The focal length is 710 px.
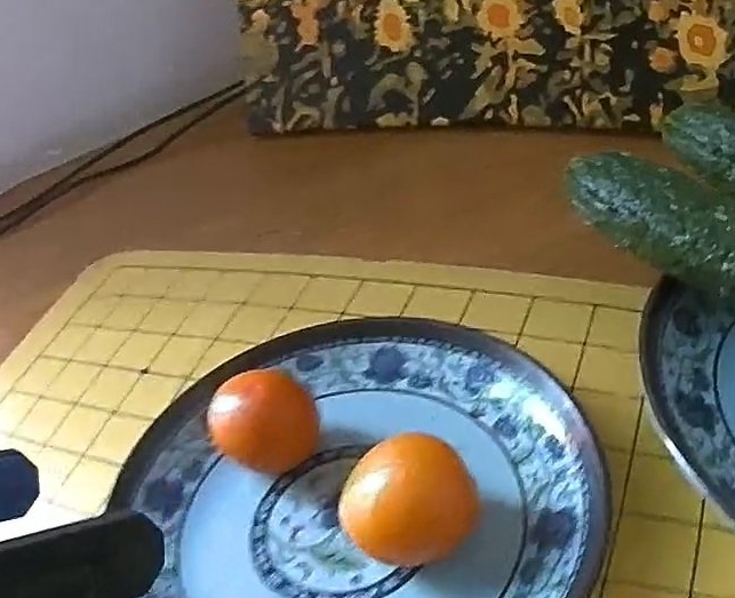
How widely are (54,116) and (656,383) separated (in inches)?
18.97

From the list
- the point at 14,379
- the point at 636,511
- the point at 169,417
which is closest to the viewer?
the point at 636,511

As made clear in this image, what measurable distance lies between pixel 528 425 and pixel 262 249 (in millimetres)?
179

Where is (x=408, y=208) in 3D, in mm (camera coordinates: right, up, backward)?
(19, 44, -340)

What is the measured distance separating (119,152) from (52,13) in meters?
0.127

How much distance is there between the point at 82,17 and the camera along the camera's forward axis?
473mm

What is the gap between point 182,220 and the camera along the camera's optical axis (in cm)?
38.5

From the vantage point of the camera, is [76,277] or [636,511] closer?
[636,511]

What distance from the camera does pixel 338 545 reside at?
0.187 meters

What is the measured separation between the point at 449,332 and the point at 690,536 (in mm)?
101

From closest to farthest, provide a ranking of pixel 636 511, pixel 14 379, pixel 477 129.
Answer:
pixel 636 511
pixel 14 379
pixel 477 129

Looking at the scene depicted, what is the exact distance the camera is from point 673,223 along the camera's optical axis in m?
0.205

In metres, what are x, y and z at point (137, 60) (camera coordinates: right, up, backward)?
(-0.174, 0.188, -0.499)

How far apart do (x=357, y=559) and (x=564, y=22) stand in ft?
1.002

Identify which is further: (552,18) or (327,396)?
(552,18)

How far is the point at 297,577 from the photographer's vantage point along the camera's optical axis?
18.1cm

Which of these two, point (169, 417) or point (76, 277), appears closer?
point (169, 417)

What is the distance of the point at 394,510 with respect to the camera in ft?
0.543

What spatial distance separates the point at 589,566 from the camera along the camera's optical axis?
154 mm

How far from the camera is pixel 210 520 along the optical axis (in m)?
0.201

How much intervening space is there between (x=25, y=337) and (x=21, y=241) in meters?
0.135

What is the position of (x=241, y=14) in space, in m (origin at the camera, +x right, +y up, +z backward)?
(-0.081, 0.186, -0.423)

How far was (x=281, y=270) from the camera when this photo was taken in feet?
1.023
